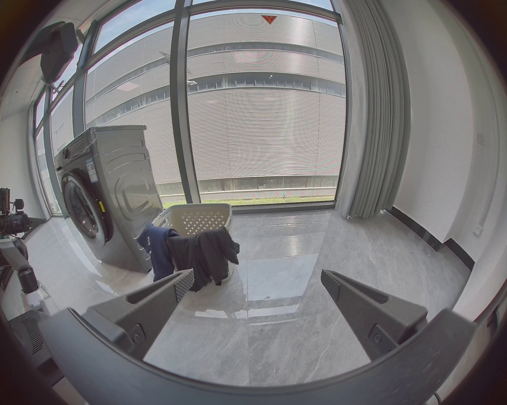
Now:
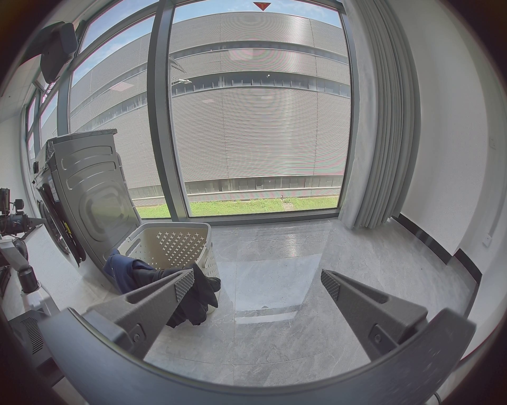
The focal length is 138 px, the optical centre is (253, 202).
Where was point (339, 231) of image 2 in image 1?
[335, 219]
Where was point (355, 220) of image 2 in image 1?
[349, 210]
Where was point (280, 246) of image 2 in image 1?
[283, 230]
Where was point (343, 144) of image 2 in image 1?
[340, 143]
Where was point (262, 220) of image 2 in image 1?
[267, 209]
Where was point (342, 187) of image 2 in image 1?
[338, 182]
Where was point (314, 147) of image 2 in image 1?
[313, 147]
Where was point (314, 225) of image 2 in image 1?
[313, 215]
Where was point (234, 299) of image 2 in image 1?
[246, 270]
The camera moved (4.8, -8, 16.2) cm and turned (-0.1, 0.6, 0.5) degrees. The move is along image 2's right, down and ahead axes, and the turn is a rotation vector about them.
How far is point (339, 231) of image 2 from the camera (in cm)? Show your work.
In image 1: (335, 219)
Lens distortion: too large to triangulate
Estimated depth ≈ 99.1 cm
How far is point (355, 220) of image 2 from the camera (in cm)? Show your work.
In image 1: (349, 210)
Lens distortion: too large to triangulate
Estimated depth ≈ 93.8 cm
